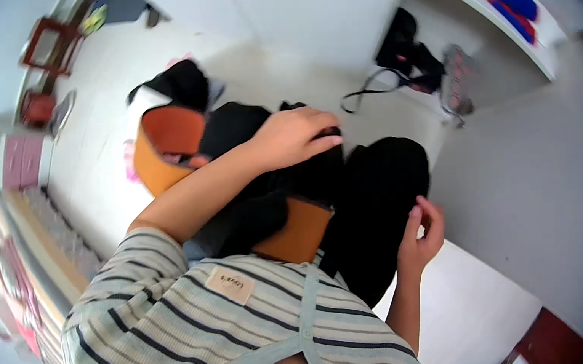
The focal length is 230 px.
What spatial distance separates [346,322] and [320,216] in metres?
0.209

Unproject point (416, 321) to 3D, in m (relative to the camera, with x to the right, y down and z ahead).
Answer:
(0.221, 0.238, 0.307)

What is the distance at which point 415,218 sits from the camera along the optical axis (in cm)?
27.9

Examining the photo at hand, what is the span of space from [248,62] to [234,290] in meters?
0.805

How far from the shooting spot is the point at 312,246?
38.2cm

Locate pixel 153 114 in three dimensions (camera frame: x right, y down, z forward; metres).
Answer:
(-0.279, -0.139, 0.400)

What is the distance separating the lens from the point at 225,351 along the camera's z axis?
144mm

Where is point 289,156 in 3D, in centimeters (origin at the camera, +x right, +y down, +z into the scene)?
(-0.2, -3.2, 29.6)

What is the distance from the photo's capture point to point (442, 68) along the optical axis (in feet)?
1.932

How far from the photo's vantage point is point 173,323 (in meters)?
0.141

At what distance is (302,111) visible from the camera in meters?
0.300

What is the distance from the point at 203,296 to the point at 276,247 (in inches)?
8.17

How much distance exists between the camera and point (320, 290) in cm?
23.6

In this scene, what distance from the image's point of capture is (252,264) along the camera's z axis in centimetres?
24.0

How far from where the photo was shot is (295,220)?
1.260 feet
